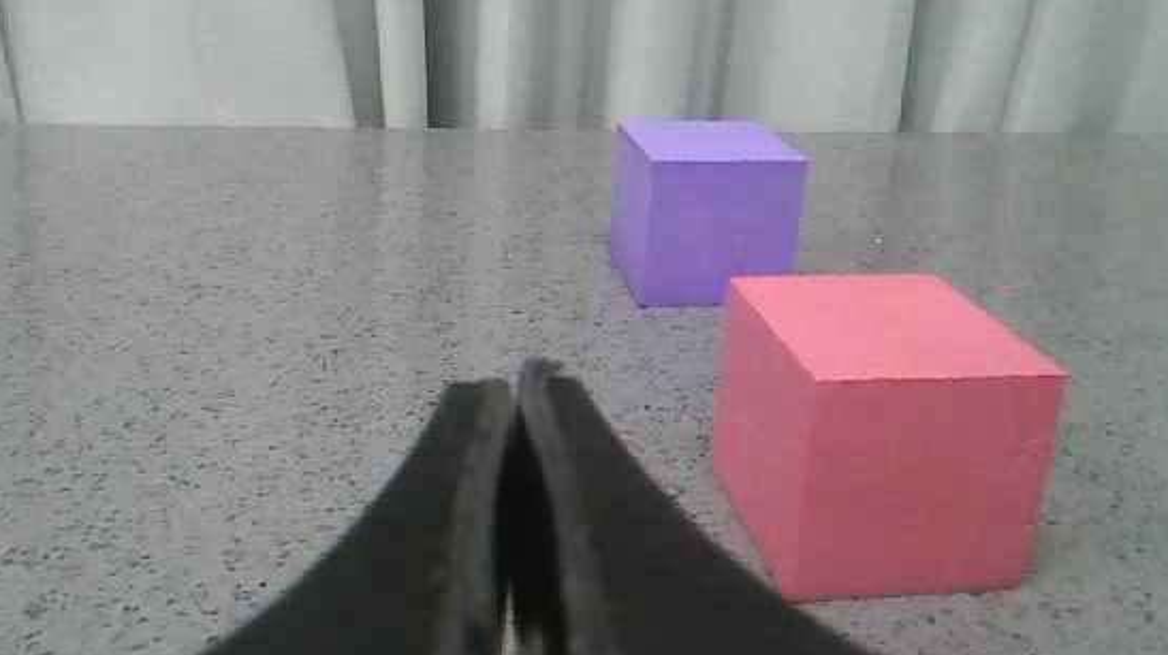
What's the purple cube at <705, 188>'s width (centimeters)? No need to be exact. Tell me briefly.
For the purple cube at <705, 188>, the width is 8 cm.
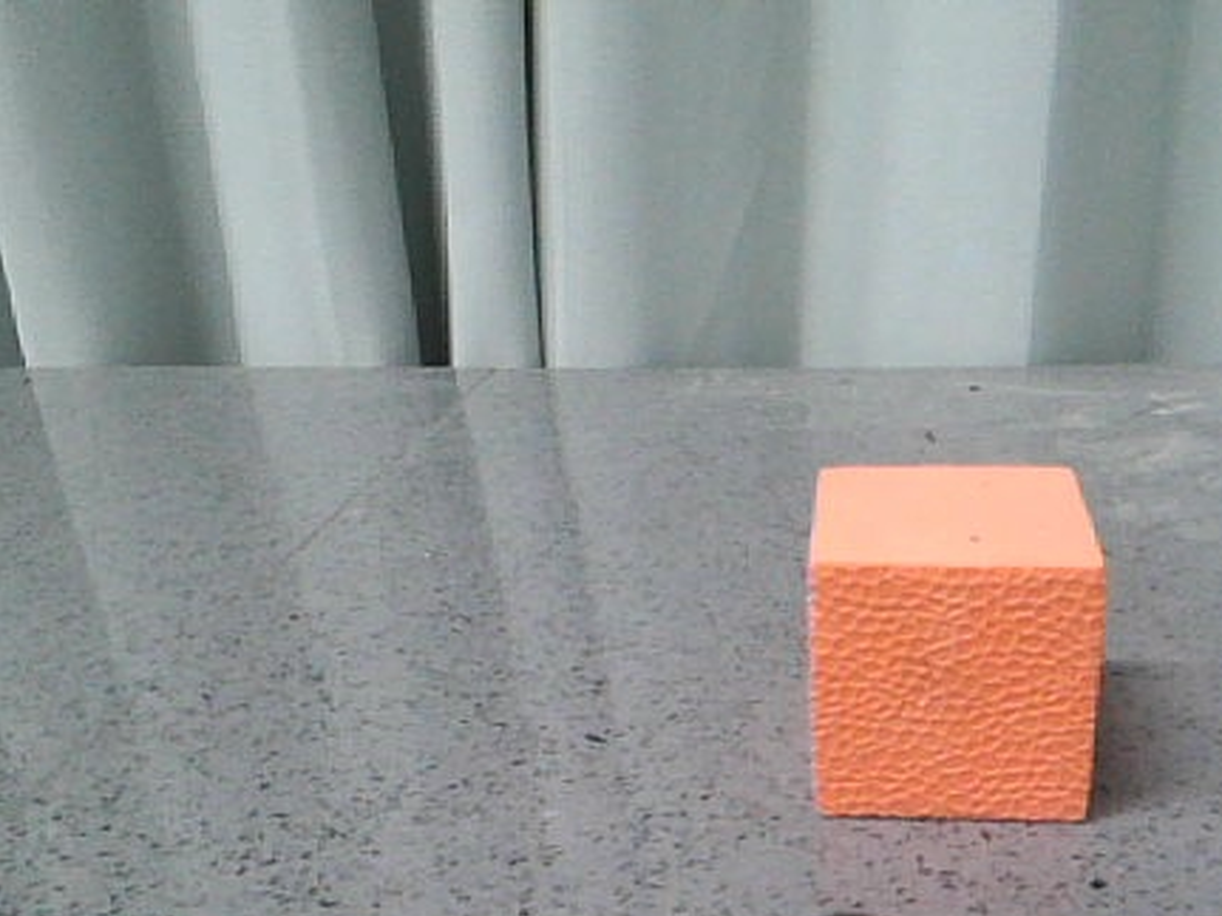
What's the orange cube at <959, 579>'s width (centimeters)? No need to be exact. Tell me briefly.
For the orange cube at <959, 579>, the width is 6 cm.
